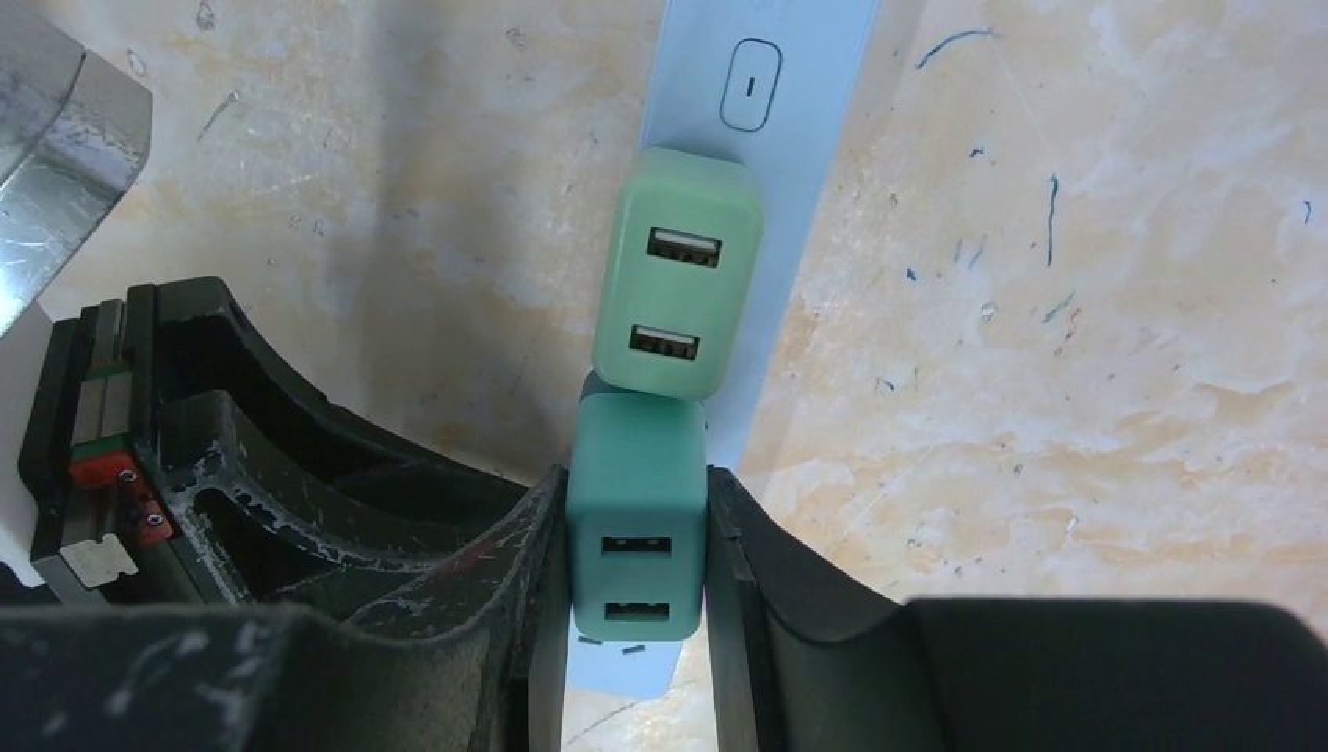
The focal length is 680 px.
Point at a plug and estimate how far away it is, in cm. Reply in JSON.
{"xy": [689, 223], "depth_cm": 11.8}
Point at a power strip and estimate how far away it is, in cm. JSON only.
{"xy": [758, 58], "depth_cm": 14.3}
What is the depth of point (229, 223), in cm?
19.2
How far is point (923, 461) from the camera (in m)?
0.21
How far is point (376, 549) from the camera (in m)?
0.14
